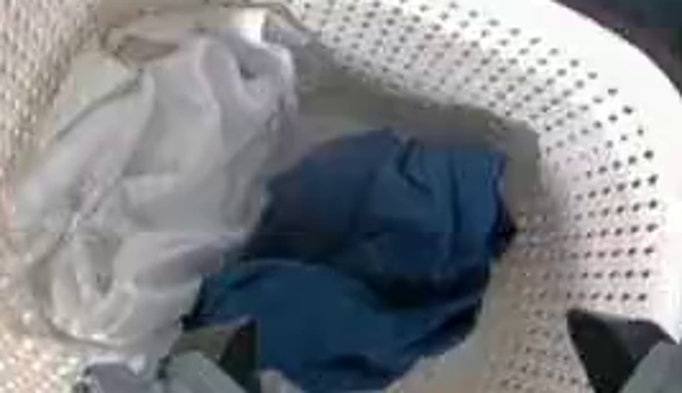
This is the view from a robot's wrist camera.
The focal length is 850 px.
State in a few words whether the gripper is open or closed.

The gripper is open.

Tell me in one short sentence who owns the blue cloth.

I can't tell from the photo who owns the blue cloth.

camera to the spot at [397, 144] distance pls
[cm]

~53cm

From the camera, how far is the laundry basket seen at [591, 118], in cm?

~47cm

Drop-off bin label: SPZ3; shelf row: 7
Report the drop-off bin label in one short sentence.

The drop-off bin label is SPZ3.

distance camera the spot at [144, 353]
[cm]

~49cm

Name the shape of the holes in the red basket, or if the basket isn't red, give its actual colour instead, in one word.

White

What is the distance between the laundry basket seen at [591, 118] and the spot at [425, 386], measured point to point, in cm?

~21cm

